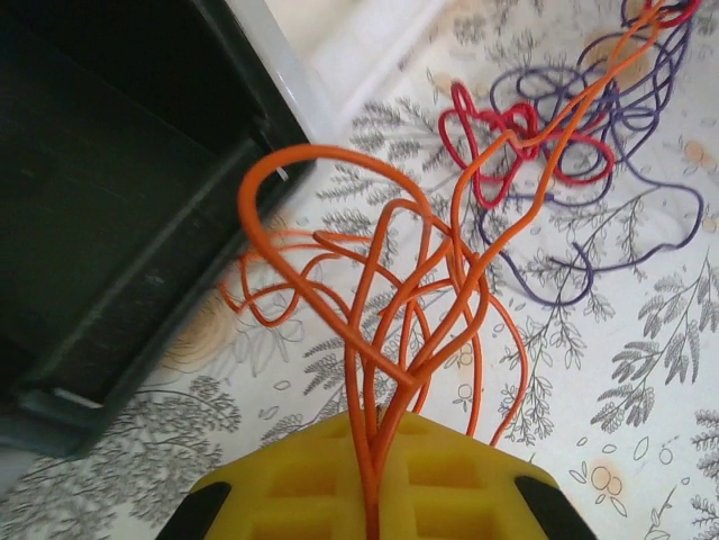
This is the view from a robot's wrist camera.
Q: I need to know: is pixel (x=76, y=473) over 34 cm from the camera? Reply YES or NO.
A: NO
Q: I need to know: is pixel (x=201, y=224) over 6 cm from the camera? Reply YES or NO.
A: YES
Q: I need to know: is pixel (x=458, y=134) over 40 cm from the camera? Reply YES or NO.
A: NO
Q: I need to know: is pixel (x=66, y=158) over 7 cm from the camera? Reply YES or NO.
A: YES
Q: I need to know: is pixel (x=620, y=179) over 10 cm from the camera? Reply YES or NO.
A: YES
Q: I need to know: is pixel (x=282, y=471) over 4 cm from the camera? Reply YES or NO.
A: YES
